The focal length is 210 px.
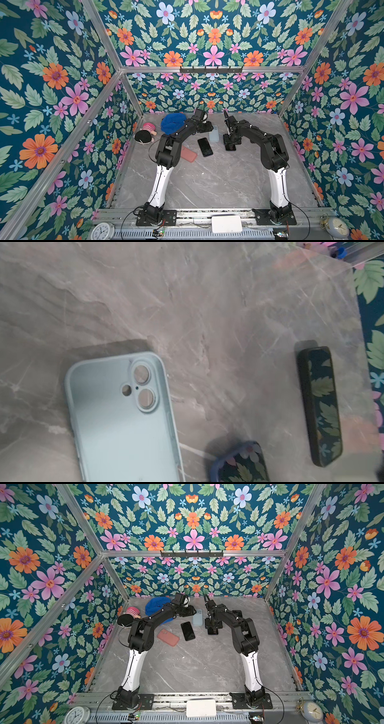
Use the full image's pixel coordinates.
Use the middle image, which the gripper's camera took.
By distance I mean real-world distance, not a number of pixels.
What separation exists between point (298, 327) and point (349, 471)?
240 mm

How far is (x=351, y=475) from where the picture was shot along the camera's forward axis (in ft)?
1.33

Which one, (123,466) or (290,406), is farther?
(290,406)

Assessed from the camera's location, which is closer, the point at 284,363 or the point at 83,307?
the point at 83,307

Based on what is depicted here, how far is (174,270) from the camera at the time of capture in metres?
0.20

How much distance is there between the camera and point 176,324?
0.638 feet

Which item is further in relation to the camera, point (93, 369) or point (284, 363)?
point (284, 363)

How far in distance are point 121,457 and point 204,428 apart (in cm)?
8.5

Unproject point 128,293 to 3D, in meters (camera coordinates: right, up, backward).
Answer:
(-0.051, 0.050, -0.166)

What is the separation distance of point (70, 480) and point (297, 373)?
310 millimetres

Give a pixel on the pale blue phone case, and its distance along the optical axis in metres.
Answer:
(128, 446), 0.143 metres

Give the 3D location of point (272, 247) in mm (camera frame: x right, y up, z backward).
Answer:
(99, 138, -334)

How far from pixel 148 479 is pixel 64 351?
0.351 ft

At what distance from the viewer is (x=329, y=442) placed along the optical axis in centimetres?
33.7

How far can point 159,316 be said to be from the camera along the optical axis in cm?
18.3

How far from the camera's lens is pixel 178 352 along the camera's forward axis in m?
0.19

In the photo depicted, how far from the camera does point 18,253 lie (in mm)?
116

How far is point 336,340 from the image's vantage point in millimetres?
437
